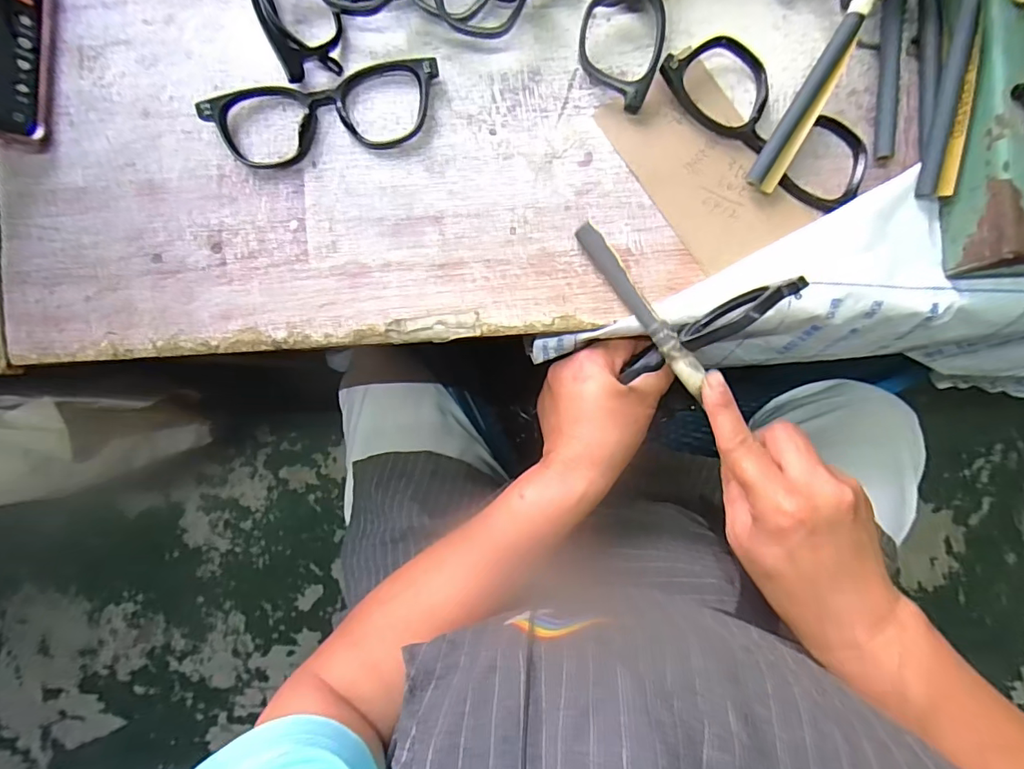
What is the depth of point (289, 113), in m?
0.291
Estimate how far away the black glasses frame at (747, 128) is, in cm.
28.8
